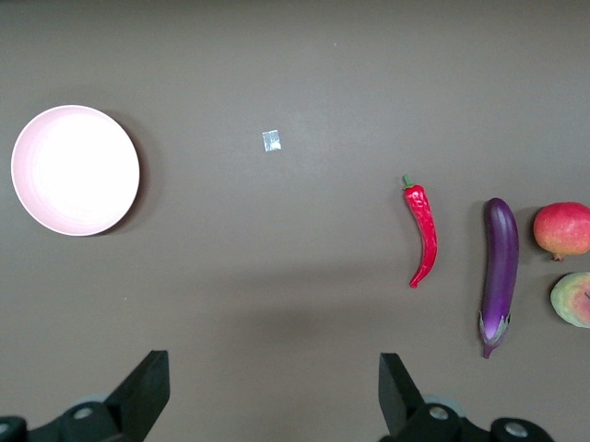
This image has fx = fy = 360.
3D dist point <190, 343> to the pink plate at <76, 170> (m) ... 0.331
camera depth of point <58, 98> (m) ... 0.559
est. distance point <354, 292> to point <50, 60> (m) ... 0.602
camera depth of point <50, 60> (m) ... 0.555
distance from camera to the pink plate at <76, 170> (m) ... 0.561
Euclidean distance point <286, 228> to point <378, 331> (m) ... 0.222
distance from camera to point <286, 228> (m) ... 0.564
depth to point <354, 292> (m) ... 0.569
